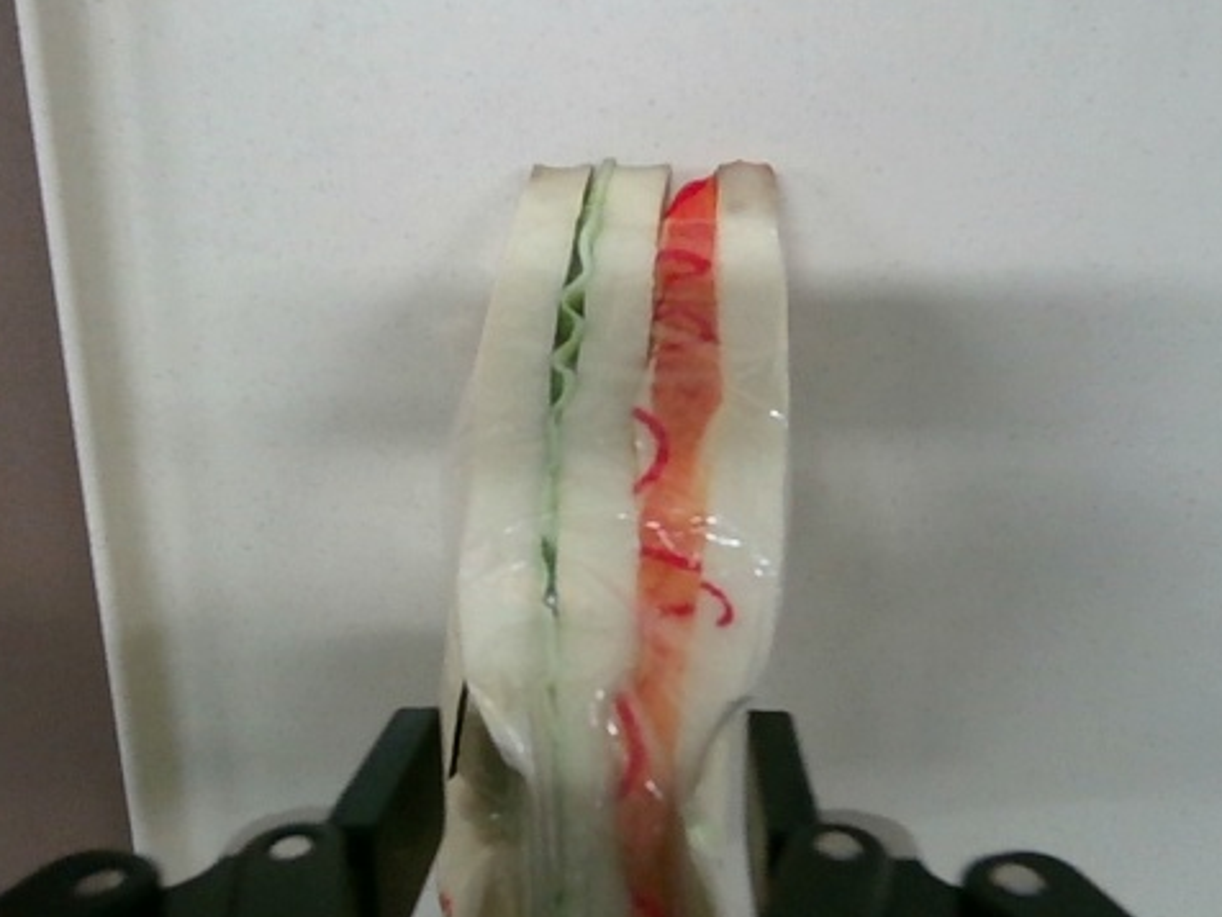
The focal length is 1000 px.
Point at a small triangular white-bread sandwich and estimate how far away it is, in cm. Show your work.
Location: (617, 581)
Endpoints: (454, 591), (779, 612)
Apparent span = √((779 - 454)² + (612 - 591)²) = 326 px
Actual span ≈ 4.7 cm
Depth = focal length × actual span / apparent span = 1000 × 4.7 / 326 = 14.4 cm
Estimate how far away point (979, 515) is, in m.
0.213
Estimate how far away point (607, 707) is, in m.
0.138
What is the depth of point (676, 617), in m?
0.142
